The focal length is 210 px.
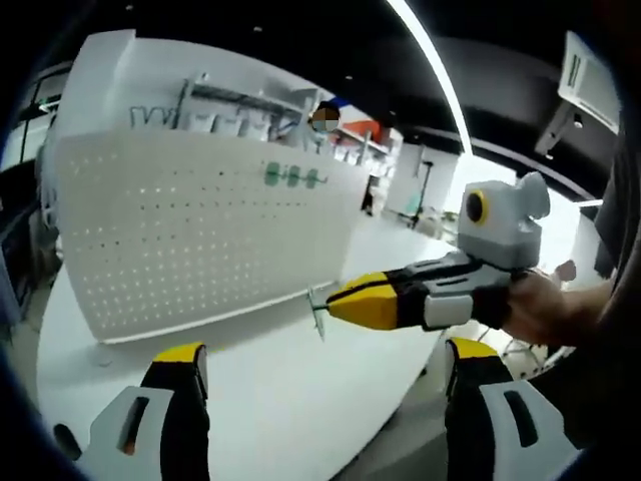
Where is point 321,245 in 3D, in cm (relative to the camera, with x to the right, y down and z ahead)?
(-0.7, 0.0, 56.6)

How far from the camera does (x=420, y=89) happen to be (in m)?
2.470

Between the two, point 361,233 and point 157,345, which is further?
point 361,233

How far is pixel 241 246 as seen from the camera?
1.283 feet

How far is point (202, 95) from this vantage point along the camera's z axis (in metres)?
1.666

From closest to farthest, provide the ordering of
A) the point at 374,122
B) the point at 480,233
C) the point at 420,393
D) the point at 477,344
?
the point at 477,344 < the point at 480,233 < the point at 420,393 < the point at 374,122

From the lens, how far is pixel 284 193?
1.363 feet

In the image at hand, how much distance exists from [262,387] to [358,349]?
22.6 centimetres

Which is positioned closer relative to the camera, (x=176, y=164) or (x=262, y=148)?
(x=176, y=164)

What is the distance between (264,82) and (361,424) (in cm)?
339.9

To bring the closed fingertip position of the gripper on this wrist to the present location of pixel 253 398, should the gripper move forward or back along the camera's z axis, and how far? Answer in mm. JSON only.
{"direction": "forward", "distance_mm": 141}

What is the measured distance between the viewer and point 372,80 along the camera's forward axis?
8.370ft

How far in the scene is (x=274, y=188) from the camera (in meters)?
0.394

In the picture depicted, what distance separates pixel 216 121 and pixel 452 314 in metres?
2.348

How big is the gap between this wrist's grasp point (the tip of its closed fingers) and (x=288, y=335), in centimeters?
34.4

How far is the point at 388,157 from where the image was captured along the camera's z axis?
4.508 m

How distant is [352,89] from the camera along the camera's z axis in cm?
293.9

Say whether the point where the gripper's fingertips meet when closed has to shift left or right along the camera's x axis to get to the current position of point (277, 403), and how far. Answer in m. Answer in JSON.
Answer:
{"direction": "left", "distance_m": 0.072}

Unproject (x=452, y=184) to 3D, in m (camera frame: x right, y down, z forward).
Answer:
(3.212, -1.502, 4.477)

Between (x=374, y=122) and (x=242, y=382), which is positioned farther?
(x=374, y=122)

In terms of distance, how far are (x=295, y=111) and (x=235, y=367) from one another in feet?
9.759

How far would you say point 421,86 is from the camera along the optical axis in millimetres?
2372

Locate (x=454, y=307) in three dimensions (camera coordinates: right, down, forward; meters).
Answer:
(0.080, 0.038, 0.109)

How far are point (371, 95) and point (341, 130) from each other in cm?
97.7

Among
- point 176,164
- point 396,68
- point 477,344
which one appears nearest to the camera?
point 477,344

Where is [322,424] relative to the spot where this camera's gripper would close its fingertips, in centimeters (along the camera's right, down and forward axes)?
(0.0, 23.1, 12.2)

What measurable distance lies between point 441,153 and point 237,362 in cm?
589.2
